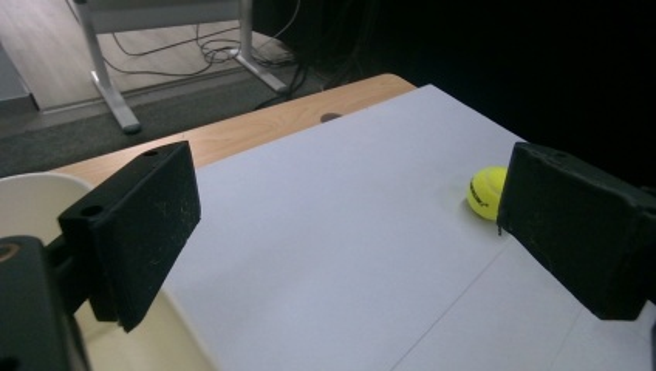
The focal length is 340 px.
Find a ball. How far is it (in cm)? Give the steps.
Position in the image: (486, 190)
Edge pixels: (479, 215), (490, 167)
Size in pixels = √((490 - 479)² + (215 - 167)²) = 49 px
Physical size ≈ 6.0 cm
Distance from the camera = focal length × physical size / size in pixels = 340 × 6.0 / 49 = 41.6 cm
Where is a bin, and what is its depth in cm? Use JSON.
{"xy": [31, 201], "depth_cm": 18.4}
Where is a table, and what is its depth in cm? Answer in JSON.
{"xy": [351, 192], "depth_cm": 42.1}
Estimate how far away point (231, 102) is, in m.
1.760
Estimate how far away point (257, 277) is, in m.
0.313
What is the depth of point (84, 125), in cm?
143.3
